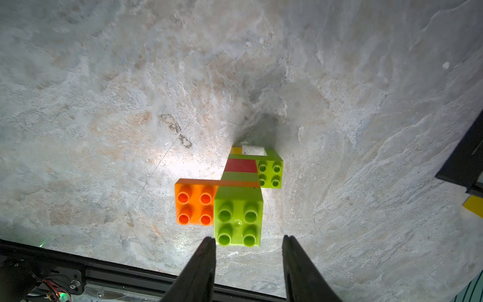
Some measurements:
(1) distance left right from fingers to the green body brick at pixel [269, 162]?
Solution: Right by 2.6 centimetres.
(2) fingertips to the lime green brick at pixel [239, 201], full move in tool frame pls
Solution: Left by 0.6 centimetres, up by 0.3 centimetres, forward by 3.0 centimetres.
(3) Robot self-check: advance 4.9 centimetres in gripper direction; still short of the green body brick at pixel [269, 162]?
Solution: Yes.
